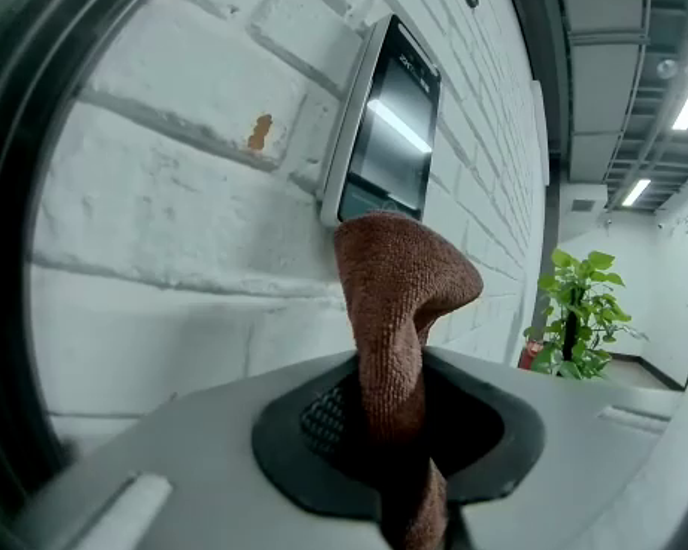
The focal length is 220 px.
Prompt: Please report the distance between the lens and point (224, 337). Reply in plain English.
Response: In this image, the depth of point (224, 337) is roughly 0.105 m.

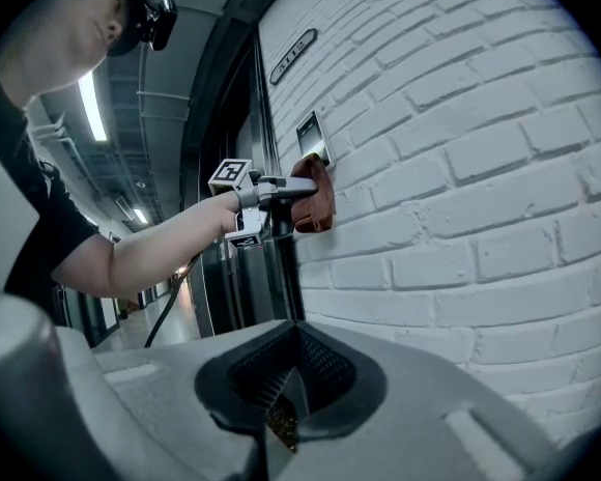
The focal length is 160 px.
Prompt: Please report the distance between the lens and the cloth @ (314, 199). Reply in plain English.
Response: In this image, the depth of the cloth @ (314, 199) is roughly 0.273 m.

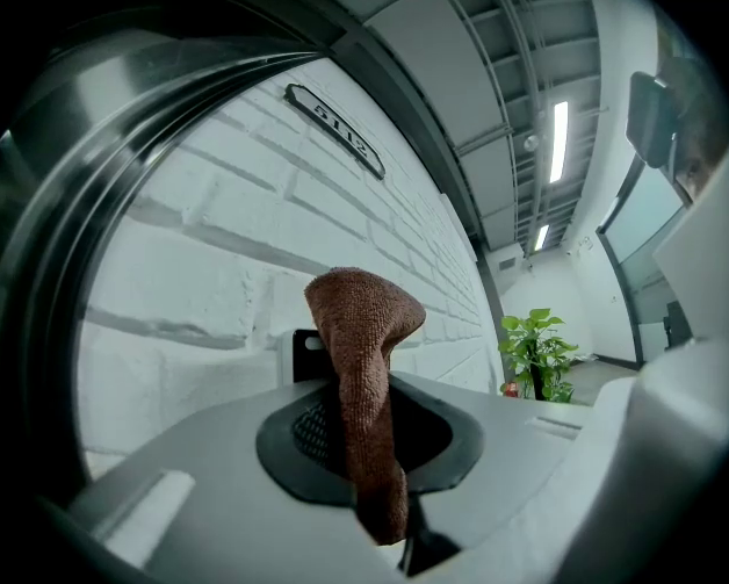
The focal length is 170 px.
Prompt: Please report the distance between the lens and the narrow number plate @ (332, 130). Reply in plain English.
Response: In this image, the depth of the narrow number plate @ (332, 130) is roughly 0.233 m.

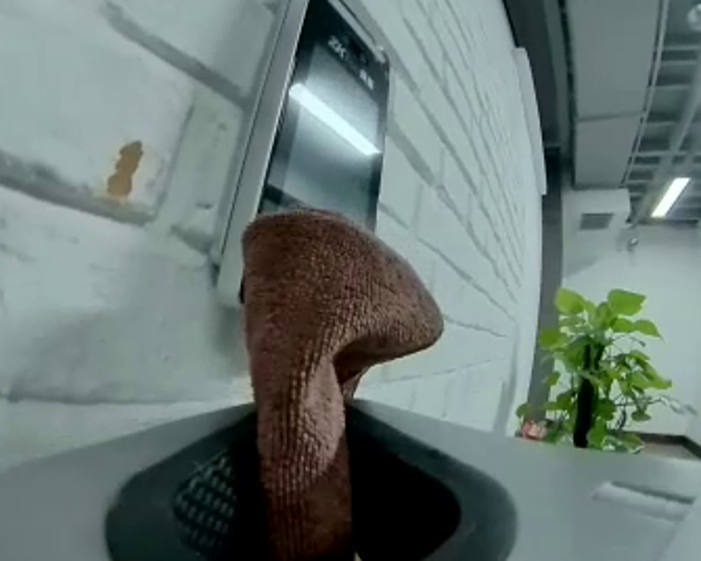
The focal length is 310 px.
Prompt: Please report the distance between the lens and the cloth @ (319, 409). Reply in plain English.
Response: In this image, the depth of the cloth @ (319, 409) is roughly 0.078 m.

